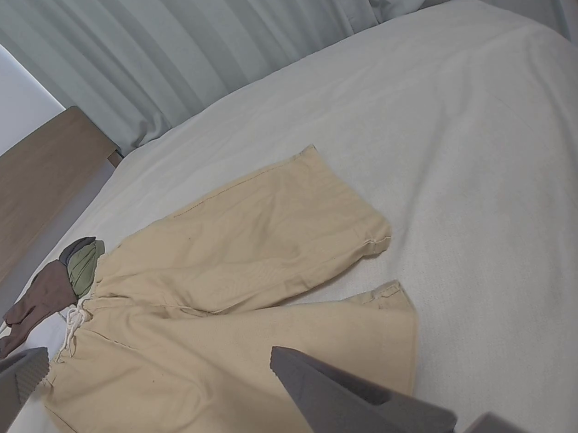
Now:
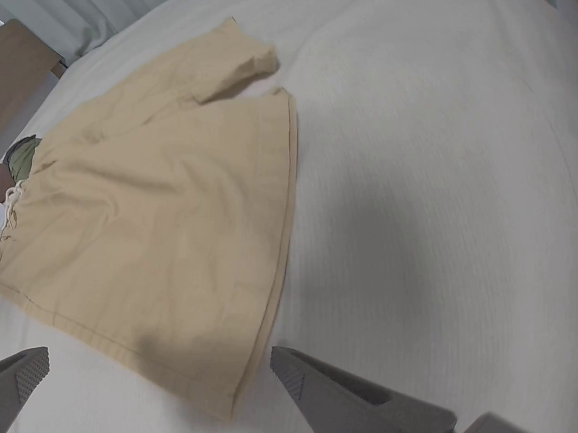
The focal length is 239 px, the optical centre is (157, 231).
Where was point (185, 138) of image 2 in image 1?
[298, 342]
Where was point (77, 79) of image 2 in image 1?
[137, 177]
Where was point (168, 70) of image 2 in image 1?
[253, 212]
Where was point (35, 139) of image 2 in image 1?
[96, 243]
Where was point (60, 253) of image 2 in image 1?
[137, 420]
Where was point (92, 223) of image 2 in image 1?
[179, 401]
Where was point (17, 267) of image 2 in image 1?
[80, 410]
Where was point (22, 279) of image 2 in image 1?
[88, 427]
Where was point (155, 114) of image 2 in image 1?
[256, 292]
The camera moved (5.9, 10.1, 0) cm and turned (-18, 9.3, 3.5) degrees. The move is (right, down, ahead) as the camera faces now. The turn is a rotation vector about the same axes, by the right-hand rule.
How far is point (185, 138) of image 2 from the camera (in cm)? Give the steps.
Same point in image 1: (298, 342)
Lens distortion: too large to triangulate
Estimated depth ≈ 18.8 cm
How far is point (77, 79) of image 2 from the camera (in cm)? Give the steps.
Same point in image 1: (137, 177)
Lens distortion: too large to triangulate
Estimated depth ≈ 78.4 cm
